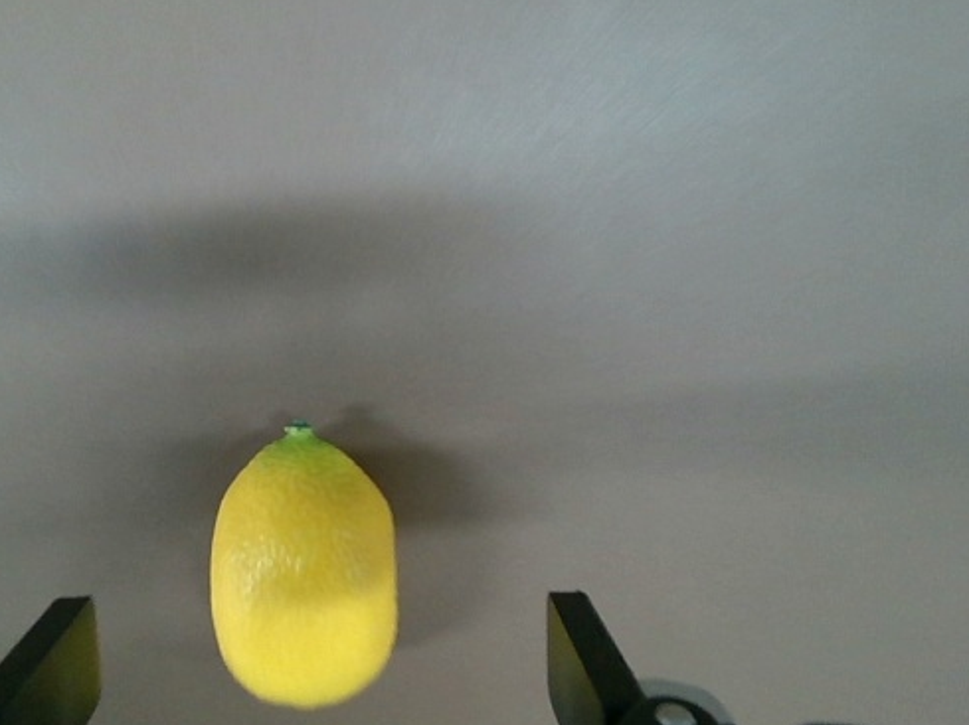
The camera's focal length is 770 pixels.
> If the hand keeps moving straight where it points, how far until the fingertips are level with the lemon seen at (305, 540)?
6.3cm or so.
